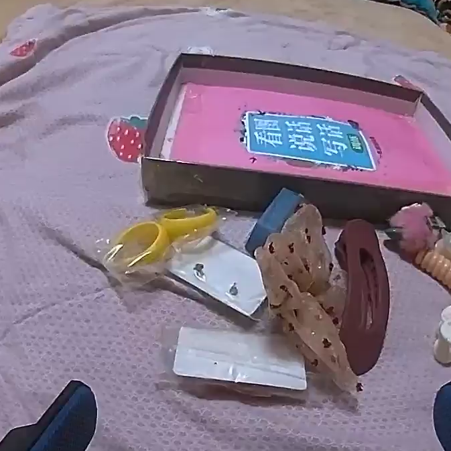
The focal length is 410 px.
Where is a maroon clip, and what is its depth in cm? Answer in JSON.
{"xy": [362, 293], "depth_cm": 24.9}
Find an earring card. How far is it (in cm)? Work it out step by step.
Location: (238, 363)
Opposite edges: (175, 350), (303, 365)
Span in the image = sqrt((303 - 175)^2 + (365 - 350)^2) = 129 px
Physical span ≈ 7.0 cm
Distance = focal length * physical span / span in the image = 410 * 7.0 / 129 = 22.2 cm
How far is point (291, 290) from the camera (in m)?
0.213
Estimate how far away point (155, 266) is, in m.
0.240
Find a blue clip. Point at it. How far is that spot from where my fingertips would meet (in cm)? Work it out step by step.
Where the fingertips would meet: pixel (260, 382), depth ≈ 13.1 cm
Blue clip: pixel (272, 216), depth ≈ 26.3 cm
Ahead = object depth - fingertip depth = 26.3 - 13.1 = 13.2 cm
Right of the fingertips ≈ 0.7 cm
Down from the fingertips ≈ -7.2 cm
Straight-line distance = sqrt(ahead^2 + right^2 + down^2) = sqrt(13.2^2 + 0.7^2 + (-7.2)^2) = 15.1 cm
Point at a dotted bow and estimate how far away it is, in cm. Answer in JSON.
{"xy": [305, 296], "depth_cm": 21.7}
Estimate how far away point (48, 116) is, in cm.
34.3
